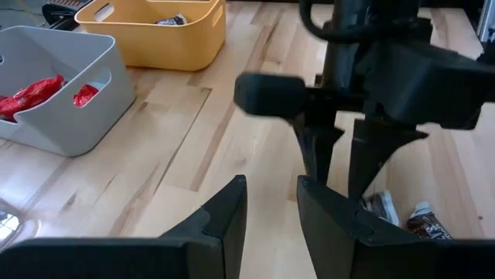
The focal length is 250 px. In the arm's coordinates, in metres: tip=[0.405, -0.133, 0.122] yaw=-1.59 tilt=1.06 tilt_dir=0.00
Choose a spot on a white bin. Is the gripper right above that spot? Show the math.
White bin: pixel (63, 128)
Going straight down, the gripper lands at: (267, 265)
Gap right in the picture ≈ -0.208 m
Gap up in the picture ≈ 0.122 m
Picture right, in the arm's axes = (cos(yaw), sin(yaw)) = (cos(-1.59), sin(-1.59)) = (-0.019, -1.000)
Picture up, in the arm's axes = (-sin(yaw), cos(yaw)) = (1.000, -0.019)
Move = gap right · picture right + gap up · picture up = -0.208 · (-0.019, -1.000) + 0.122 · (1.000, -0.019) = (0.126, 0.206) m
Target = tip + move = (0.405, -0.133) + (0.126, 0.206) = (0.531, 0.073) m
Distance to move = √(0.126² + 0.206²) = 0.241 m
Lined up (within 0.02 m)? 0.241 ≥ 0.02, so no
